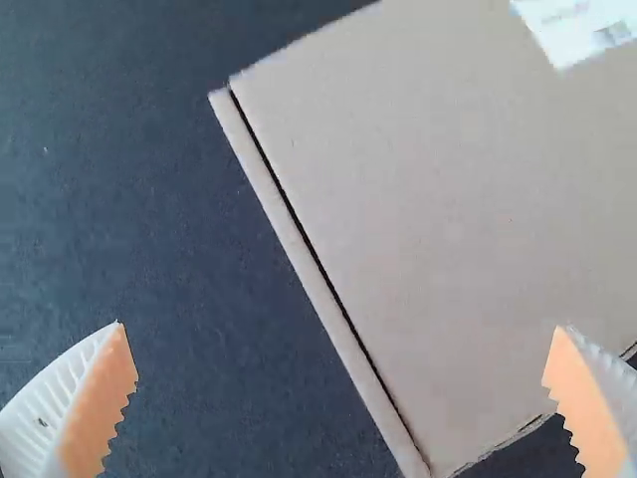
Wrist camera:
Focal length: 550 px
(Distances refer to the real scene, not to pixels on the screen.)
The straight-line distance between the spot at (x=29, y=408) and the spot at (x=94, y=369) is 20 mm.
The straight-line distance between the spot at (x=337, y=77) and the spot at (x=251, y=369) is 137 mm.
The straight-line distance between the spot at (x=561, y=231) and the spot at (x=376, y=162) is 62 mm.
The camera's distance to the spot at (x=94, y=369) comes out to 104 mm.
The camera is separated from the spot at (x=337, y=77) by 168 mm.
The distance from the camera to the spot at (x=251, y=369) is 241 mm.
